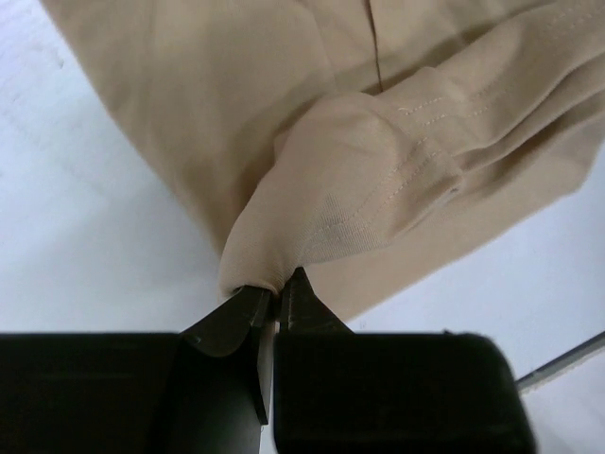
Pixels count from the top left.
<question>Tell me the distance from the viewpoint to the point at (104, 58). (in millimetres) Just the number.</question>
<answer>151</answer>
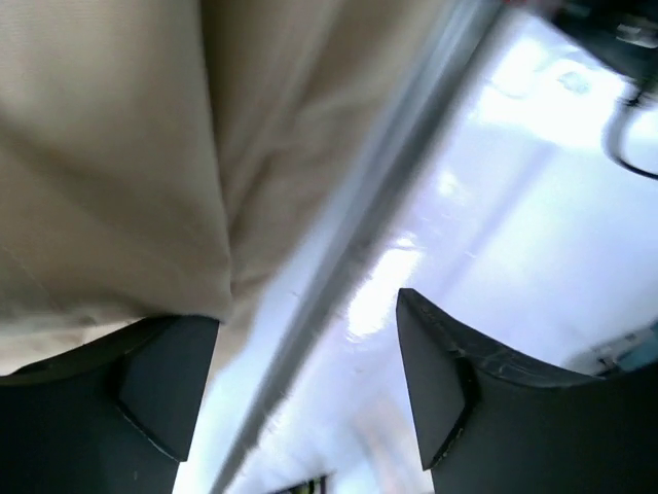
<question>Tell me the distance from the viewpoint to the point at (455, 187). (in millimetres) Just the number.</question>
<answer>194</answer>
